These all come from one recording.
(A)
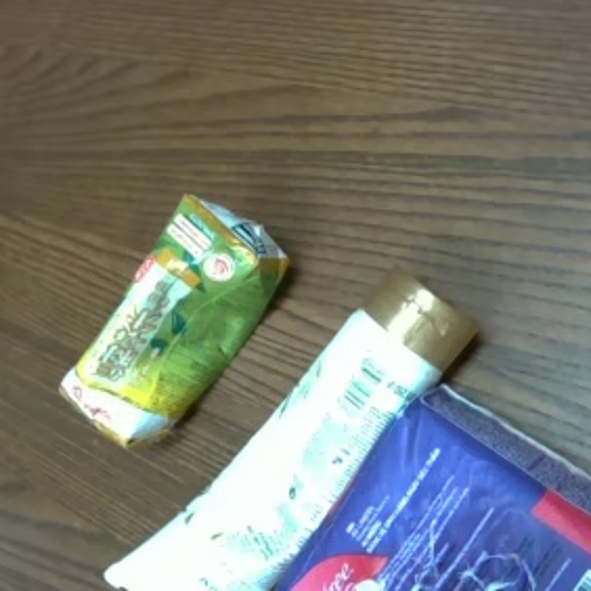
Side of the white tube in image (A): left.
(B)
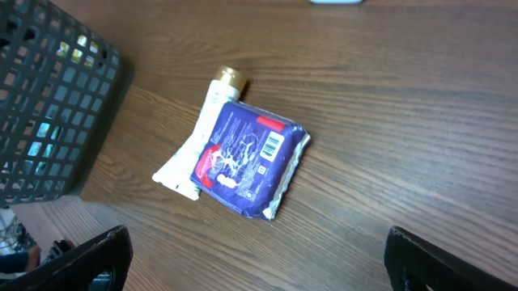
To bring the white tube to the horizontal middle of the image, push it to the right.
